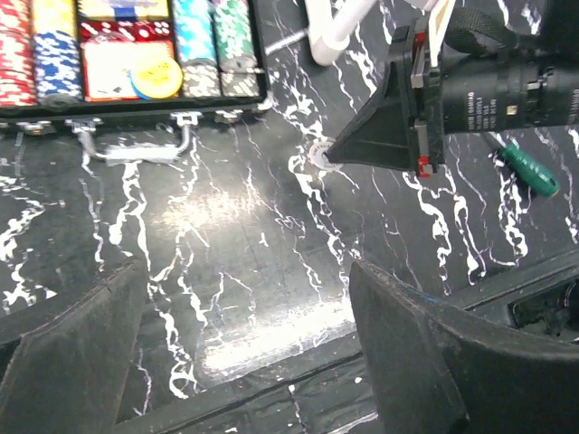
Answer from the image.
Input: camera to the spot at (491, 167) distance pls
Tell me briefly.
Output: I'd say 21.4 in.
Input: distance from camera to the spot at (383, 197)? Tell me briefly.
Output: The camera is 19.4 in from the spot at (383, 197).
Input: What's the distance to the spot at (323, 299) from the camera position? Tell me briefly.
Output: Around 17.7 in.
Input: How far from the camera would you say the spot at (237, 320) is? Tell me briefly.
Output: About 16.5 in.
Input: the spot at (115, 173) or the spot at (419, 205) nearer to camera
Tell me briefly.
Output: Should be the spot at (115, 173).
